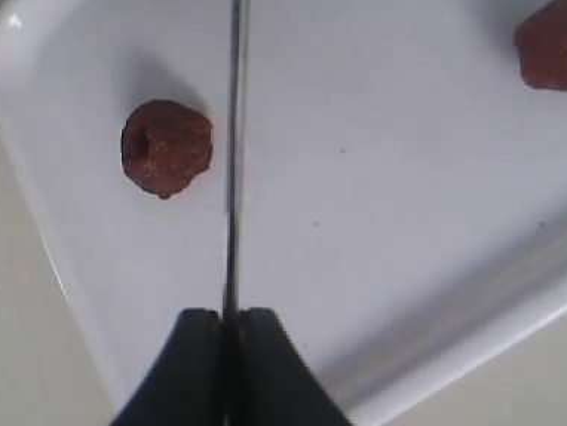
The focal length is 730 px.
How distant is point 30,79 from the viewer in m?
0.275

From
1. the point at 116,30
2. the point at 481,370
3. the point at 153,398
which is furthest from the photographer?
the point at 116,30

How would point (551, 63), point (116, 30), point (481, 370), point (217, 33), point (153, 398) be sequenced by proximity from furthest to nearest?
point (116, 30), point (217, 33), point (481, 370), point (551, 63), point (153, 398)

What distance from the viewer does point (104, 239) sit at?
251 millimetres

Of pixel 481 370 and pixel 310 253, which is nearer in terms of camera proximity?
pixel 481 370

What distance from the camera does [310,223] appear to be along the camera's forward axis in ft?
0.710

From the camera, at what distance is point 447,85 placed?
20.1 cm

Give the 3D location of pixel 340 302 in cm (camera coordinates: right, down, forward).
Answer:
(1.6, 2.5, 21.1)

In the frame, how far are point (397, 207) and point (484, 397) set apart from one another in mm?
52

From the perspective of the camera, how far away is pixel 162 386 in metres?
0.091

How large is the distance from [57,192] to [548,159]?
6.54 inches

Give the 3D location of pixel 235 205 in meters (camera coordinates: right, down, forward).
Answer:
(-0.015, -0.002, 0.229)

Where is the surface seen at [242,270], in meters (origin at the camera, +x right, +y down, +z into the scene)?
(-0.013, 0.018, 0.226)

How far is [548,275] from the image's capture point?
18.6 cm

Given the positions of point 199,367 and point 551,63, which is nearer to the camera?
point 199,367

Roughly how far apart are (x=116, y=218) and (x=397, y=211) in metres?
0.099

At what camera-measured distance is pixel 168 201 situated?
240 mm

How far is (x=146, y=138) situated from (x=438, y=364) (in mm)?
103

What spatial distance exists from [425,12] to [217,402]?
0.478ft

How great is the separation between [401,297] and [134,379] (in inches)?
3.65

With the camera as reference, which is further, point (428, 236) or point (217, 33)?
point (217, 33)

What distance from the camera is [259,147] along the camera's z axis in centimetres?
22.6

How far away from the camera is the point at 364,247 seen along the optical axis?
209mm
